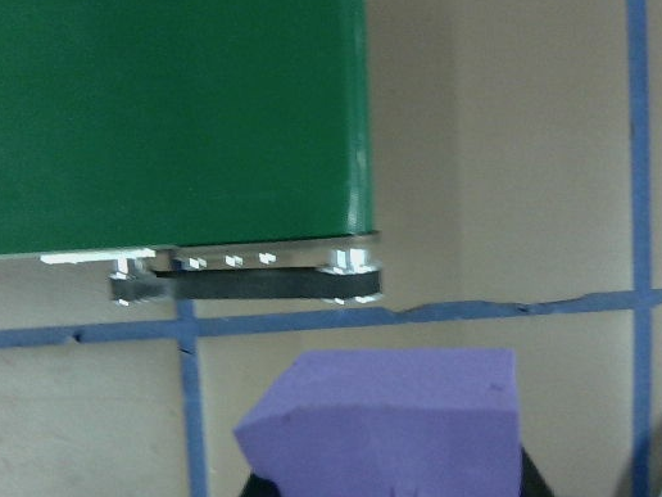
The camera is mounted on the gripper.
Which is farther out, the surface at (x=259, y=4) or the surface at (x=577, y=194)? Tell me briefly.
It would be the surface at (x=577, y=194).
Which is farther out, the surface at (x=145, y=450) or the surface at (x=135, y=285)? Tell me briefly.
It would be the surface at (x=145, y=450).
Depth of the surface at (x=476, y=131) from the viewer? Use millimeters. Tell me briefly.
It's about 300 mm away.
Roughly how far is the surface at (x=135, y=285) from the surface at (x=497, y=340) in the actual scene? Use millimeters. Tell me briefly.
Around 184 mm, point to point.
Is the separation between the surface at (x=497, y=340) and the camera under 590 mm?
Yep
